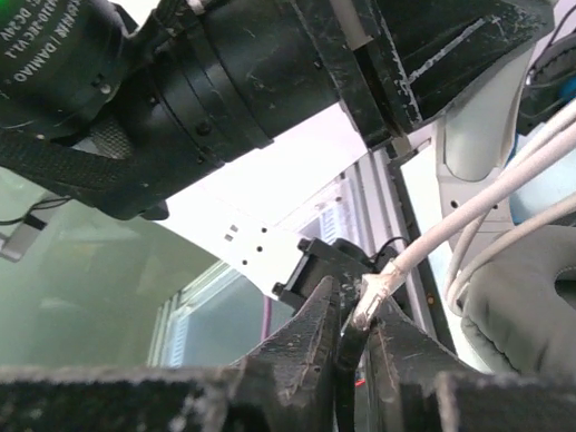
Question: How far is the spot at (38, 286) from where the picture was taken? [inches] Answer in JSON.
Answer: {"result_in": 53.9}

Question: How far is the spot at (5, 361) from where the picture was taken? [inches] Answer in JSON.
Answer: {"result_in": 57.9}

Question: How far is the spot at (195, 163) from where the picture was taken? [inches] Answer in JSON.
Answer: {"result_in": 7.7}

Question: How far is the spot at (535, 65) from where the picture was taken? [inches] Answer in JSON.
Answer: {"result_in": 17.2}

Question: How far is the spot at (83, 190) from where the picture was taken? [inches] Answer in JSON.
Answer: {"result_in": 7.6}

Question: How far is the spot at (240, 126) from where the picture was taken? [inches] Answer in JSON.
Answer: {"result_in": 7.3}

